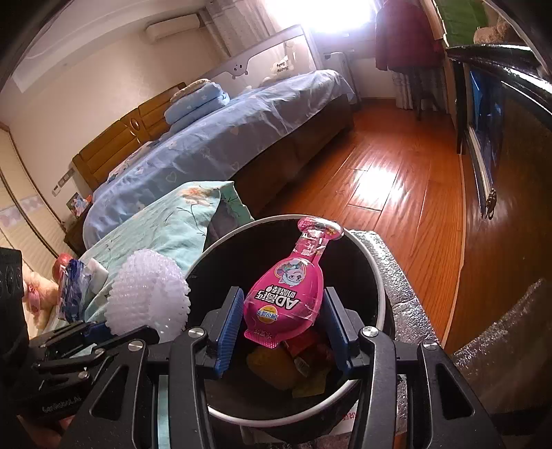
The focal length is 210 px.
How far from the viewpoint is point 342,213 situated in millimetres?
873

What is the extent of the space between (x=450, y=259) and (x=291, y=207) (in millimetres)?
733

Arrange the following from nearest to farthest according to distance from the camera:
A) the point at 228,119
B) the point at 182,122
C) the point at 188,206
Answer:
the point at 188,206
the point at 228,119
the point at 182,122

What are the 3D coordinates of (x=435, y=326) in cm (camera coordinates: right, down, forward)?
(43.0, 24.7, 43.5)

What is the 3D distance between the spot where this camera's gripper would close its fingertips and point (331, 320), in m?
0.042

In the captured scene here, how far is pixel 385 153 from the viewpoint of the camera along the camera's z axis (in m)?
1.089

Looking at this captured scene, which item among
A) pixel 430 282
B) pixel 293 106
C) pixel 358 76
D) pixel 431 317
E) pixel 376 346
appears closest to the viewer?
pixel 376 346

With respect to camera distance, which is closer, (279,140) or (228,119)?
(228,119)

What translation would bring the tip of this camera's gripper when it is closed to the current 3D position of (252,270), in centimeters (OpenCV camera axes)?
(-3.6, 0.5, 12.8)

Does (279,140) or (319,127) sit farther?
(319,127)

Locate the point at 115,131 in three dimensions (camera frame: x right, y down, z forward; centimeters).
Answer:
(-193.6, -123.3, 169.1)

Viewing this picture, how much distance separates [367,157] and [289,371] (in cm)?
119.3

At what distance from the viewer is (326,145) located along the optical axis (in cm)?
136.8

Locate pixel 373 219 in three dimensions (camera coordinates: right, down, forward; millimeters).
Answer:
(370, -69, 788)

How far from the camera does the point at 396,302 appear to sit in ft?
1.123

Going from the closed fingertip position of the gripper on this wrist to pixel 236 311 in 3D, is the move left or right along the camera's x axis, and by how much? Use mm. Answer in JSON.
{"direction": "left", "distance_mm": 23}

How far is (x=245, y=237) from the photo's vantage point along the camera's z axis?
0.242m

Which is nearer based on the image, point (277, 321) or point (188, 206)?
point (277, 321)

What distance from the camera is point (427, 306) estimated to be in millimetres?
485

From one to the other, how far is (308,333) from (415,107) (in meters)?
2.196

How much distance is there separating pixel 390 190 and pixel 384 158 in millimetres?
317

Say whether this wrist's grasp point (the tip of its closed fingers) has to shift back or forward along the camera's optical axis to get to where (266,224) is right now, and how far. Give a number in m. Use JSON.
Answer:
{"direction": "forward", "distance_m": 0.107}

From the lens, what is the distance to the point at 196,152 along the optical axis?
2.135 ft

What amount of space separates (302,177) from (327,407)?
3.817ft

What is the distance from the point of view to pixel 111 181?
150.8 cm

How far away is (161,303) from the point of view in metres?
0.132

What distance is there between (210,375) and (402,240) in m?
0.767
